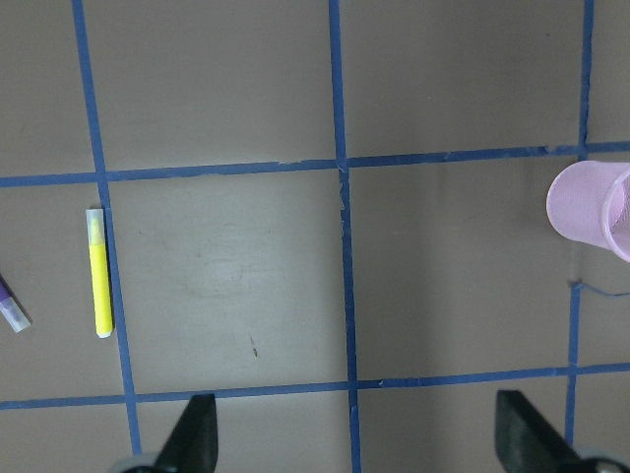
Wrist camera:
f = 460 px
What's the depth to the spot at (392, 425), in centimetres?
about 50.6 centimeters
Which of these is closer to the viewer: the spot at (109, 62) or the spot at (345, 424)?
the spot at (109, 62)
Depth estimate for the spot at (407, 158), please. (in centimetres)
about 45.7 centimeters
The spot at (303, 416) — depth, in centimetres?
about 50.2 centimeters
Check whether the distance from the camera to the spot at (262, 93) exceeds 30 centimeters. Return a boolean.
true
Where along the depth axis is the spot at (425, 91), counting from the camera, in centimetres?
about 44.7 centimeters
